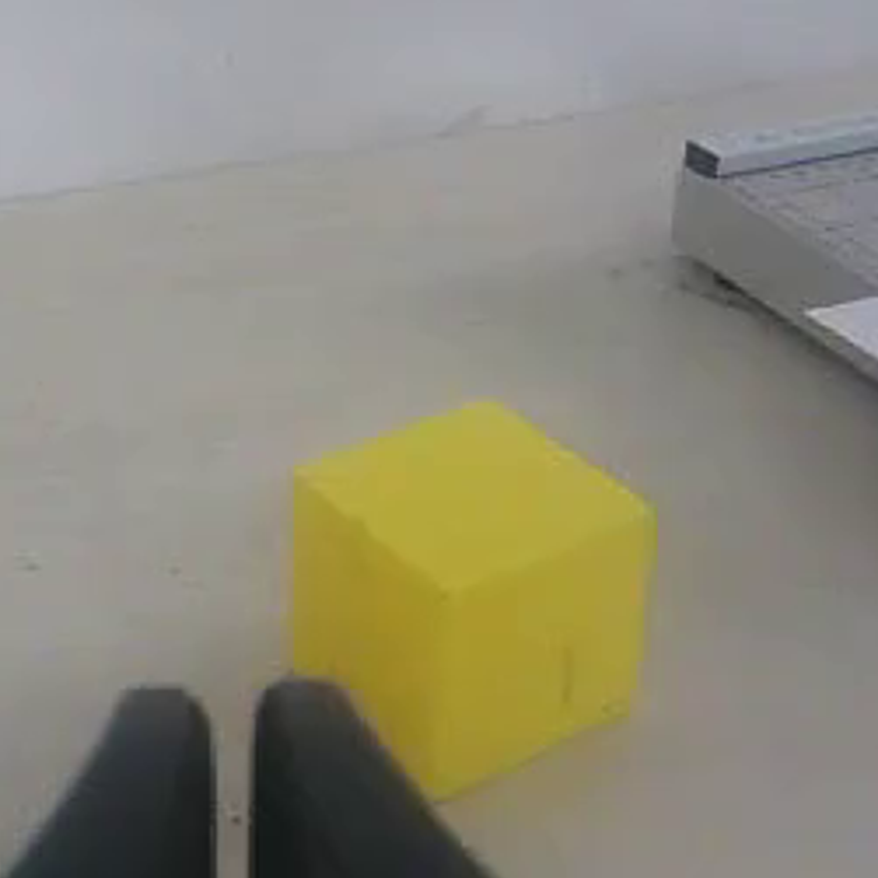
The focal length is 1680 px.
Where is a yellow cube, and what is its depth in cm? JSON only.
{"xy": [466, 561], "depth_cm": 36.8}
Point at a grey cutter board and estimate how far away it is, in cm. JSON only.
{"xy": [841, 229], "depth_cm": 56.5}
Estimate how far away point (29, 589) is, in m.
0.455
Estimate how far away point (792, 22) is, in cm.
77.7
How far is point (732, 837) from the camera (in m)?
0.379
